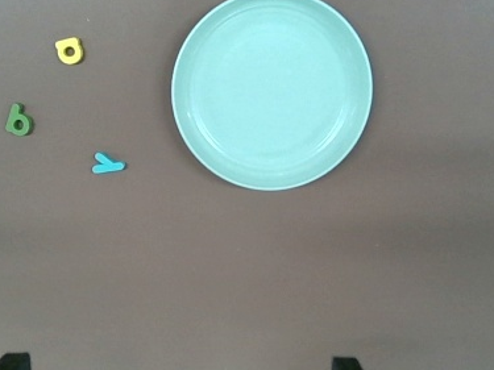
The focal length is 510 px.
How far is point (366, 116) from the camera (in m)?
0.509
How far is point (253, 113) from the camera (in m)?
0.534
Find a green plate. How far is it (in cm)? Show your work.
Location: (272, 88)
Opposite edges: (170, 90), (372, 90)
Size in the image = 372 − 170 = 202 px
Actual size ≈ 20.0 cm
Distance = focal length × actual size ÷ size in the image = 510 × 20.0 ÷ 202 = 50.5 cm
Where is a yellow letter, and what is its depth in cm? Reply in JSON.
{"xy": [67, 50], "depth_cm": 52.6}
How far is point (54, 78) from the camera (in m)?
0.536
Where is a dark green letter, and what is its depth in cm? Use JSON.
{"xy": [17, 120], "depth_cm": 54.8}
